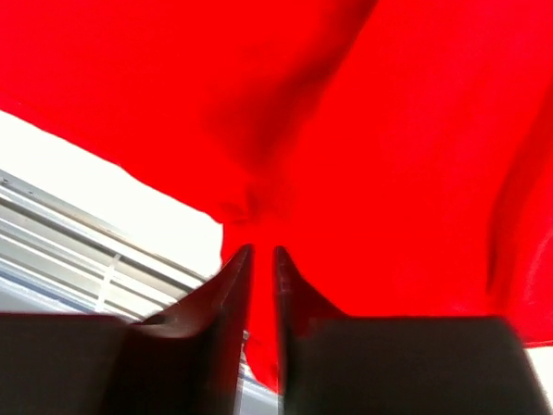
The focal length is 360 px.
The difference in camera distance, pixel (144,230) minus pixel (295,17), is 86mm.
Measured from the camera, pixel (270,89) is 145mm away.
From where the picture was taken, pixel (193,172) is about 177mm away.
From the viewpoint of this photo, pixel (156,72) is 149mm away.
